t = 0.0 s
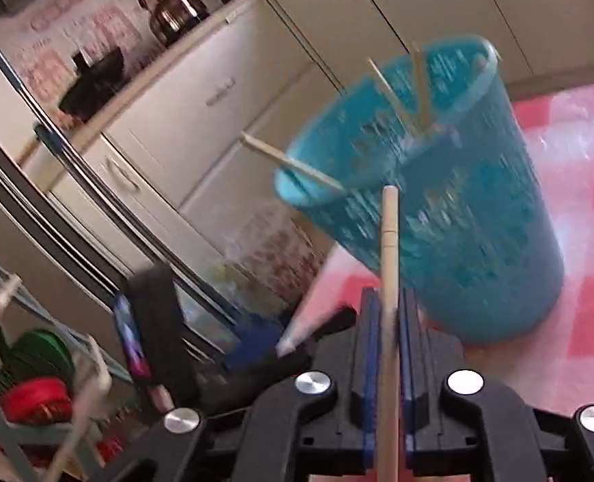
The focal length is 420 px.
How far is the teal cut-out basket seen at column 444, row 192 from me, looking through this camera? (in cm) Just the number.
17.7
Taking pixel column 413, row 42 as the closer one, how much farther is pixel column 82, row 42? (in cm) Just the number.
29.8
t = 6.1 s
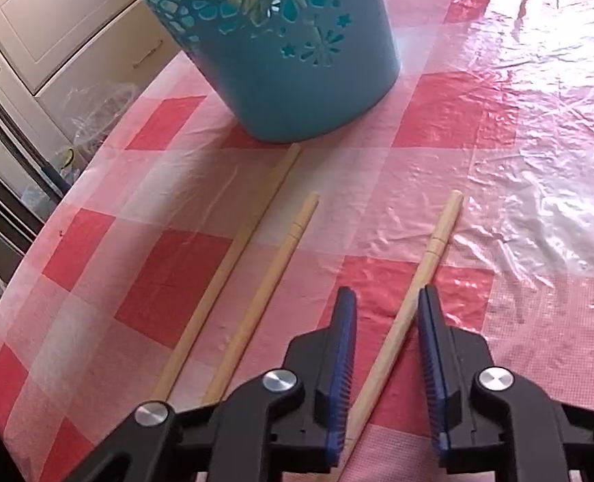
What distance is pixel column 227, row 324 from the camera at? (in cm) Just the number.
16.4
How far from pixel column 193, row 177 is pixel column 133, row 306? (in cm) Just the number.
8.4
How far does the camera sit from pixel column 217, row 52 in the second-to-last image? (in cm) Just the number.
129.8
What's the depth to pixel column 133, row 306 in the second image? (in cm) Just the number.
19.7
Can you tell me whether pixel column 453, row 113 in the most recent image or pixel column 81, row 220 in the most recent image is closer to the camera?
pixel column 453, row 113 in the most recent image
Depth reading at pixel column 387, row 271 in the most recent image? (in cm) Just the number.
14.6
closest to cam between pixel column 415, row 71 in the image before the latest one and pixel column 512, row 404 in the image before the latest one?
pixel column 512, row 404 in the image before the latest one
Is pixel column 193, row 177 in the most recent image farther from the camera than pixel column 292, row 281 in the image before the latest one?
no
